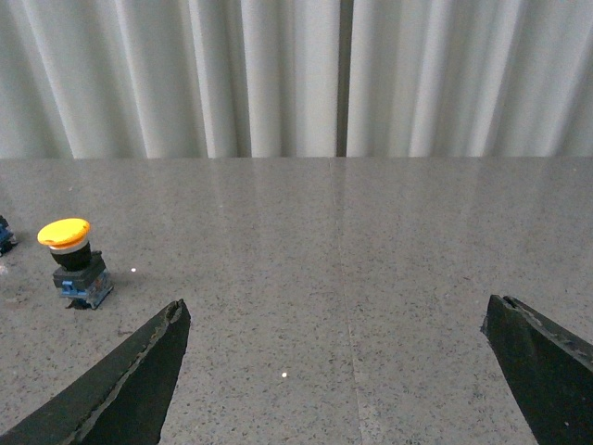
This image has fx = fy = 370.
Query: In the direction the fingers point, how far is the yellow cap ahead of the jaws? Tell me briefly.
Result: Approx. 0.181 m.
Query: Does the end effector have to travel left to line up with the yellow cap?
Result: yes
